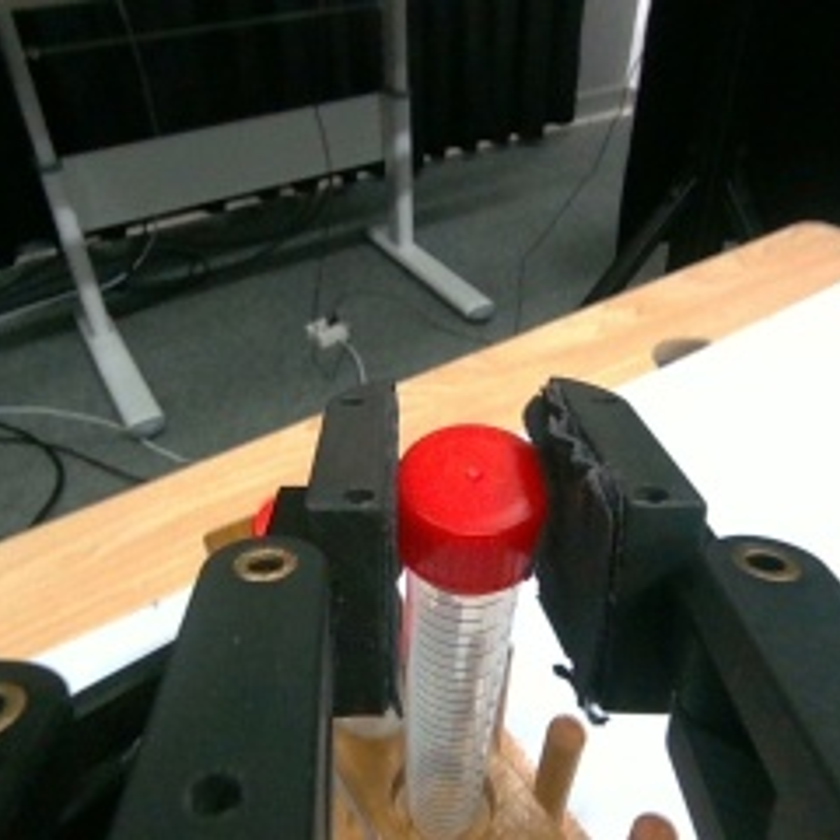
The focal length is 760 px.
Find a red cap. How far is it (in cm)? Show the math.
Location: (474, 502)
Edge pixels: (472, 425), (472, 593)
Span in pixels = 593 - 425 = 168 px
Actual span ≈ 2.0 cm
Distance from the camera = focal length · actual span / span in pixels = 760 · 2.0 / 168 = 9.0 cm
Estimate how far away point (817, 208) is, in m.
1.307
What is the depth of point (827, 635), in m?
0.061
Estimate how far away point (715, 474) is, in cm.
36.7
